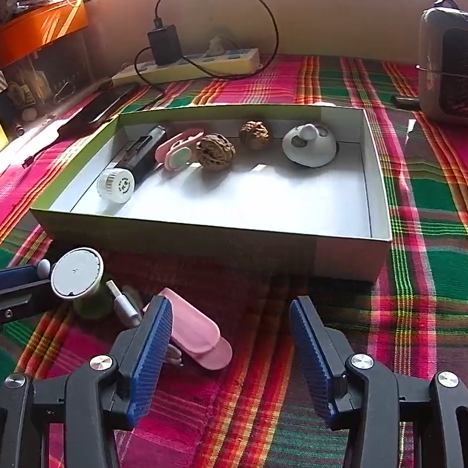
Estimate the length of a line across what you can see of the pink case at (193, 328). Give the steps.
Actual size ≈ 2.0 cm
Endpoints: (178, 348), (205, 314)
Size in pixels = sqrt((205 - 178)^2 + (348 - 314)^2) = 43 px
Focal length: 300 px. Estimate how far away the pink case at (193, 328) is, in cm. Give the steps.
Distance = focal length * actual size / size in pixels = 300 * 2.0 / 43 = 14.0 cm
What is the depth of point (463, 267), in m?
0.148
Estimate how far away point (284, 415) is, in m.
0.117
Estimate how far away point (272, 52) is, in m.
0.493
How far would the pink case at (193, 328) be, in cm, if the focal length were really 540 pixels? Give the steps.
Distance = focal length * actual size / size in pixels = 540 * 2.0 / 43 = 25.1 cm
